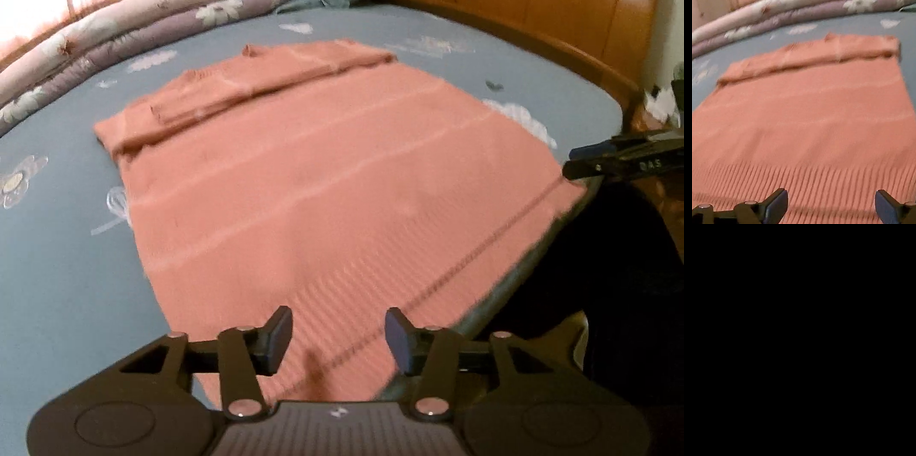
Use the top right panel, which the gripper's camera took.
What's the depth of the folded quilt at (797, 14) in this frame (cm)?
The depth is 107.1 cm.
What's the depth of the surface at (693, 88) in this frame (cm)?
The depth is 71.1 cm.
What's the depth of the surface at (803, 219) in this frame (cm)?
The depth is 19.1 cm.
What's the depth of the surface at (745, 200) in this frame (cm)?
The depth is 23.1 cm.
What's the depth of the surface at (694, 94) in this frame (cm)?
The depth is 64.4 cm.
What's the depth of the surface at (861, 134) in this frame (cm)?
The depth is 26.0 cm.
